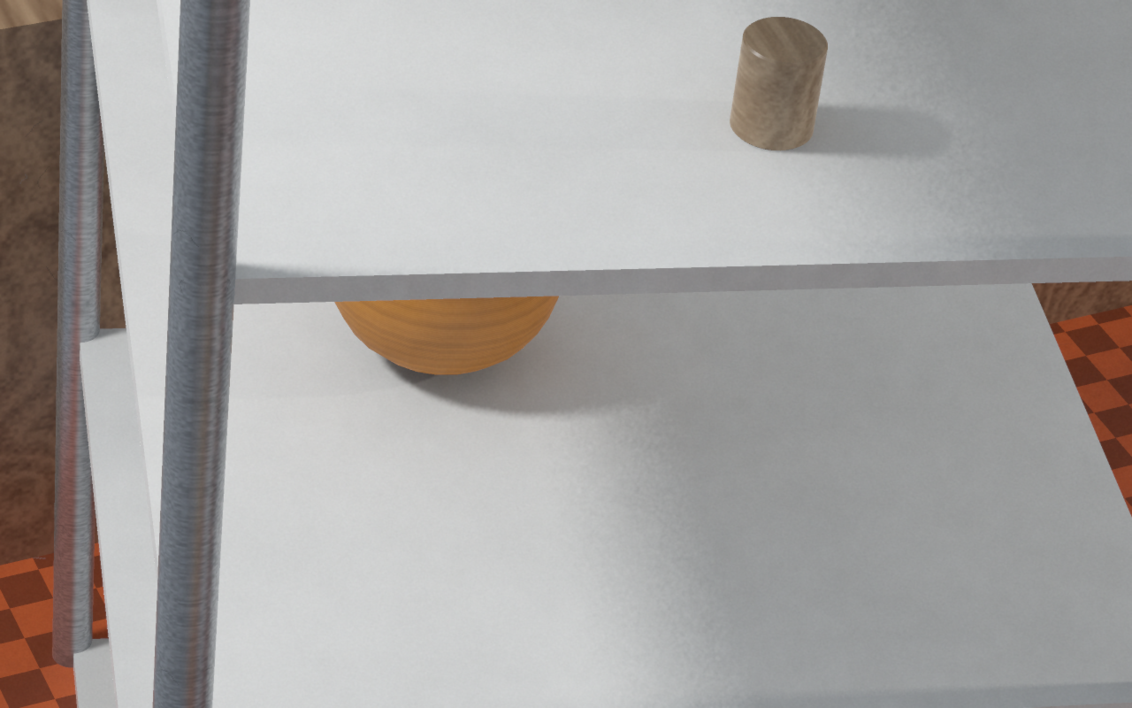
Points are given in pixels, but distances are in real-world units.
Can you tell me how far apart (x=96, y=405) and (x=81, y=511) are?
0.077 meters

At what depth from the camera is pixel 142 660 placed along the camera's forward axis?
1.035m

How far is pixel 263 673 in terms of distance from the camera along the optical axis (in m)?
0.844

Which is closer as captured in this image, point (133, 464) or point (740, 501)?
point (740, 501)

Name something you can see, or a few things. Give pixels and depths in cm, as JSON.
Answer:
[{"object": "cylinder", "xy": [778, 83], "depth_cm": 78.3}]

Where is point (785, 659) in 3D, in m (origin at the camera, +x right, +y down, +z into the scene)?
(0.052, 0.072, 0.865)

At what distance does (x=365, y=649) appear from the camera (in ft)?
2.802

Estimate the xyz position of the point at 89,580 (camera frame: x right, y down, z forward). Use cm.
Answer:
(-15.8, 7.5, 121.0)

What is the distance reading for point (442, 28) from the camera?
2.685ft

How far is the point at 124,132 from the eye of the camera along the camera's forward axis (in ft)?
3.294

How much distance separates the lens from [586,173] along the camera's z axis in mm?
781

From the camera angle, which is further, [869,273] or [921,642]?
[921,642]

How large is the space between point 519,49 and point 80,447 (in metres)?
0.396

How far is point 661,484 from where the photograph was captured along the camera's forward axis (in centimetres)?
91.1

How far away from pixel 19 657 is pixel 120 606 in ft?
0.626

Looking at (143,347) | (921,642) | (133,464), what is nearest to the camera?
(921,642)

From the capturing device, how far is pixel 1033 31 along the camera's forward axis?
842 millimetres

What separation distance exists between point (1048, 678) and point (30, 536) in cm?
49.6
